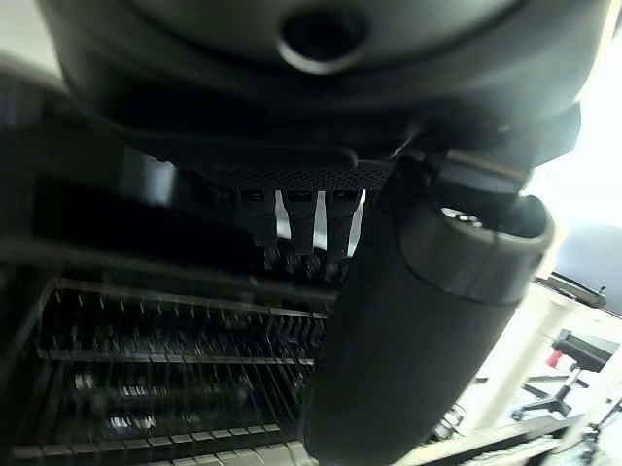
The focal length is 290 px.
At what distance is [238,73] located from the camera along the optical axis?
1.88 inches

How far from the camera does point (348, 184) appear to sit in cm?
8.5

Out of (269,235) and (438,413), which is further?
(269,235)

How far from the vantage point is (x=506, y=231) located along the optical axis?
0.060 metres

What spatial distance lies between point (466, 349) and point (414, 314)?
1.4 cm

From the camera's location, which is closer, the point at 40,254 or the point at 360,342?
the point at 360,342

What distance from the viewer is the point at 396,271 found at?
0.209ft

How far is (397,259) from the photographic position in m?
0.063

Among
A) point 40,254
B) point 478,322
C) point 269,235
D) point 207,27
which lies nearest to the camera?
point 207,27

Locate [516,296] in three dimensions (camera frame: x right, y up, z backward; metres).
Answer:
(0.040, -0.011, -0.062)

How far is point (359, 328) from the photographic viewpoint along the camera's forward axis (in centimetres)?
7.3

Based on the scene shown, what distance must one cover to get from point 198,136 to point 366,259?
44 mm

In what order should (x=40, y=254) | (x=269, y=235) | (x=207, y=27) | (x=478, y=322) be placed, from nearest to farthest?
(x=207, y=27), (x=478, y=322), (x=269, y=235), (x=40, y=254)

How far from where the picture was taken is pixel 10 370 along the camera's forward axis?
272mm

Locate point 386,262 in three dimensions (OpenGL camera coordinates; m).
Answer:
(0.014, -0.004, -0.065)

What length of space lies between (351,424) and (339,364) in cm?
1.8

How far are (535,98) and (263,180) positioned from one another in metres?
0.064

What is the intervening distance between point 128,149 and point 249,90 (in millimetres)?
226

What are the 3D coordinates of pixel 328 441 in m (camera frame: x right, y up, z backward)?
(0.001, -0.058, -0.087)

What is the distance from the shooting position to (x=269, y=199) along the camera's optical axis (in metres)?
0.126

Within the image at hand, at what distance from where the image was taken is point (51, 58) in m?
0.176

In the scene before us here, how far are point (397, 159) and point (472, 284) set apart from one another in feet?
0.102
